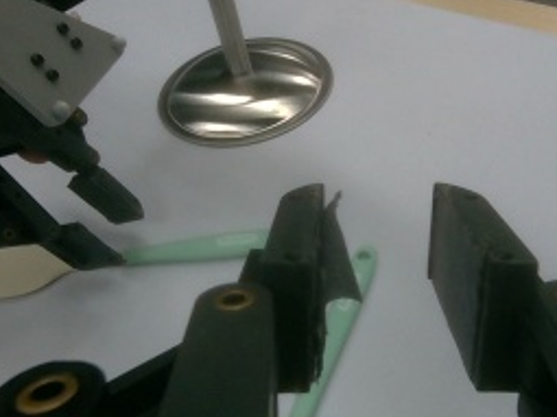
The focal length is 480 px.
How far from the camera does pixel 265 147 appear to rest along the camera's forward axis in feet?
1.164

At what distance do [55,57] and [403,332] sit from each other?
204mm

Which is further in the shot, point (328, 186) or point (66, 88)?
point (328, 186)

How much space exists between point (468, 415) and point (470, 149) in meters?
0.178

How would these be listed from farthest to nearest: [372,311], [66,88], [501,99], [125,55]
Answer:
[125,55] > [501,99] > [372,311] > [66,88]

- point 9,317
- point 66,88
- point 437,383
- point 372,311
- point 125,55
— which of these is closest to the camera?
point 66,88

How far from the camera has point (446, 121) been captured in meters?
0.338

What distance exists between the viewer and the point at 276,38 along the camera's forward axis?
0.437 metres

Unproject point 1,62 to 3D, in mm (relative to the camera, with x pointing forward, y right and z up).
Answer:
(183, -100, 53)

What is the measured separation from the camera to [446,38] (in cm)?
40.4

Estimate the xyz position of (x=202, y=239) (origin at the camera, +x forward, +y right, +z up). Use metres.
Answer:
(0.307, -0.047, -0.019)

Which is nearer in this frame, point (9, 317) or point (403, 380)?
point (403, 380)

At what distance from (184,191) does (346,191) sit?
0.370ft

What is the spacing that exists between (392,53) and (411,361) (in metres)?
0.274

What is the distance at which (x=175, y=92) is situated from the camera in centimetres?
40.7

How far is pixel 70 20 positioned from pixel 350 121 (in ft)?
0.680

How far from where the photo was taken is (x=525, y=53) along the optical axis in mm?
372

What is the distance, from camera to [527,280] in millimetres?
68

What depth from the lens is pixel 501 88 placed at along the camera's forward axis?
35.0 centimetres

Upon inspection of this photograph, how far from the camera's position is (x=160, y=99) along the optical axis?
408 millimetres

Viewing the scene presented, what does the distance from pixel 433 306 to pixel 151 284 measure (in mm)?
165

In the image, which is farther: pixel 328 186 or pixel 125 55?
pixel 125 55

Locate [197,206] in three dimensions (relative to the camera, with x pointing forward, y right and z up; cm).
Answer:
(32.9, -5.3, 0.2)
